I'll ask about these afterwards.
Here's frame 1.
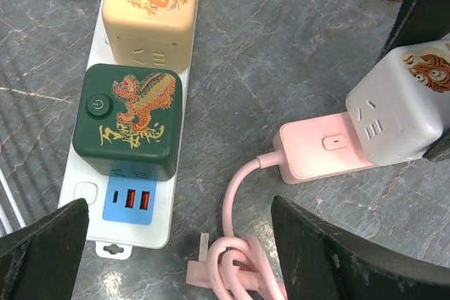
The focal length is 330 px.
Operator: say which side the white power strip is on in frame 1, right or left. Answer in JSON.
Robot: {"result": "left"}
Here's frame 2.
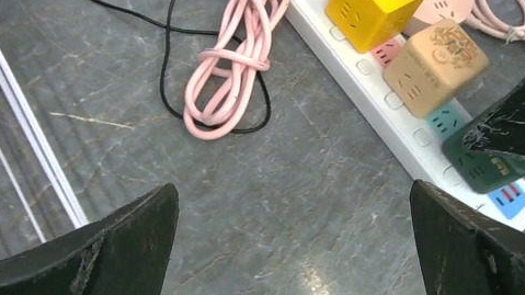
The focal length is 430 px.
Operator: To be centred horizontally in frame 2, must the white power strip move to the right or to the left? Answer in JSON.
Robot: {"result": "left"}
